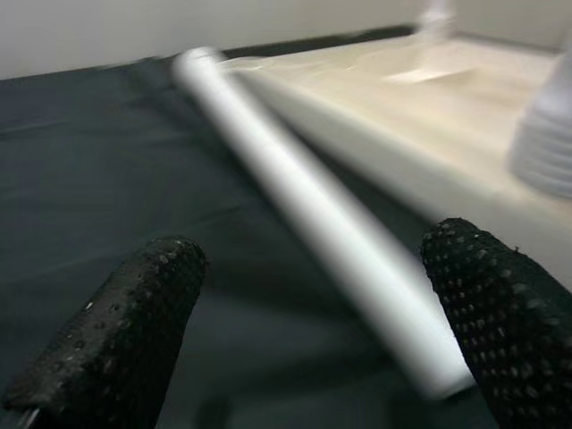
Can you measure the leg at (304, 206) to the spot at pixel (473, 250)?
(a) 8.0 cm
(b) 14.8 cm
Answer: b
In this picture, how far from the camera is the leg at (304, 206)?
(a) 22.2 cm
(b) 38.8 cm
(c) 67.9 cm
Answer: a
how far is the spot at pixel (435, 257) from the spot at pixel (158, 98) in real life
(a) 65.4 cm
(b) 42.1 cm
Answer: b
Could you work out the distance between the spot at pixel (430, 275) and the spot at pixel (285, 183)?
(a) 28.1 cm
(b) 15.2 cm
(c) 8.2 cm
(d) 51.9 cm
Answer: b
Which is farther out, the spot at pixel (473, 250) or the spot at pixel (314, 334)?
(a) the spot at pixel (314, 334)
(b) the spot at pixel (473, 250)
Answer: a
